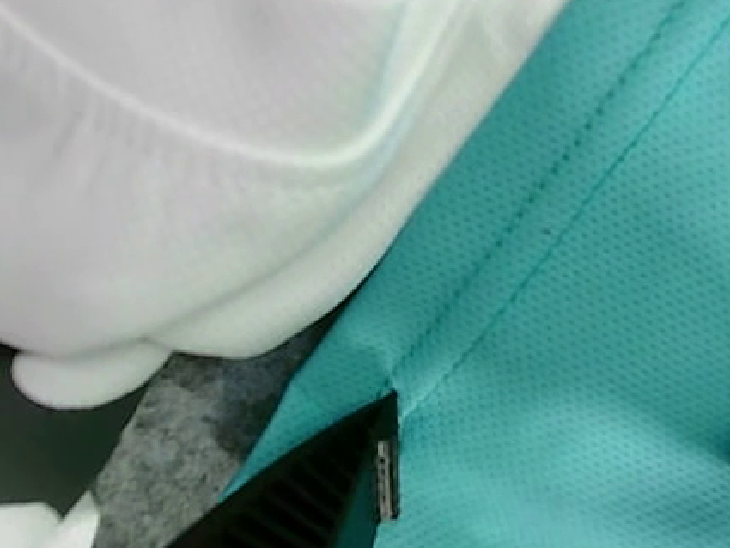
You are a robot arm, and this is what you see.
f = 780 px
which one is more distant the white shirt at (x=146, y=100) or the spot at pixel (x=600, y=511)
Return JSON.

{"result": "spot at pixel (x=600, y=511)"}

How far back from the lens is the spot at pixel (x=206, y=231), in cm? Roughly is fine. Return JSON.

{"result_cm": 8}

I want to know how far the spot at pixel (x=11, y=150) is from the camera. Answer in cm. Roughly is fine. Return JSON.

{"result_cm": 9}

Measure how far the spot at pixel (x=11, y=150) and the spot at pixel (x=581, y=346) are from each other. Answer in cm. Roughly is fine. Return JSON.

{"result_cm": 8}

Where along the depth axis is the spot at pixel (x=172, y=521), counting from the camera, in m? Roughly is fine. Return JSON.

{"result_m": 0.12}

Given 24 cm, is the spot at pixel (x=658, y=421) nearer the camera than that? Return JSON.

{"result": true}

